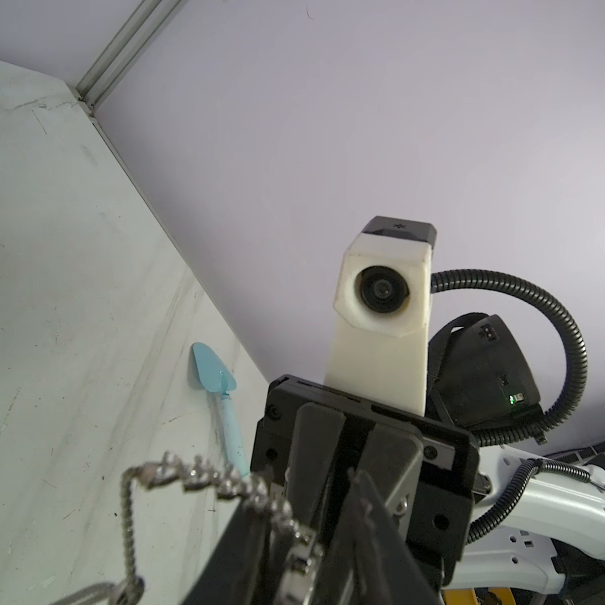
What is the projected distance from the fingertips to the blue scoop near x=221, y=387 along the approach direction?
33.4 centimetres
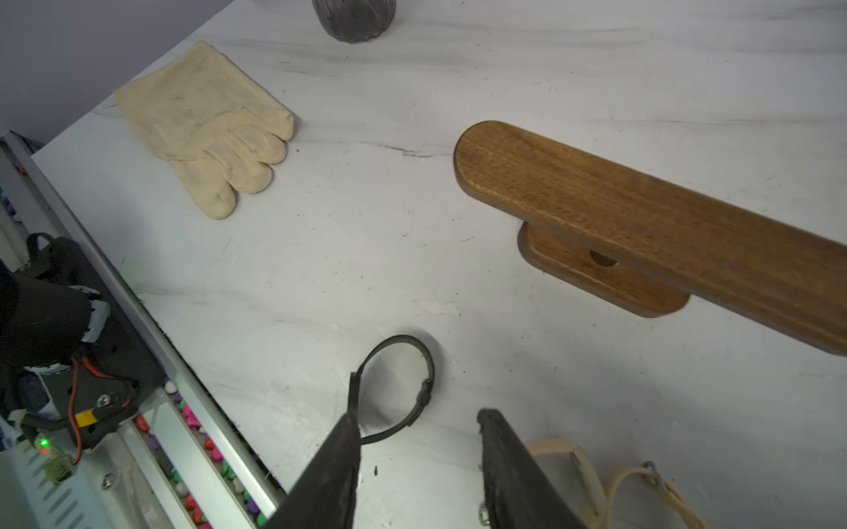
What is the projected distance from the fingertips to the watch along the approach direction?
9.2 centimetres
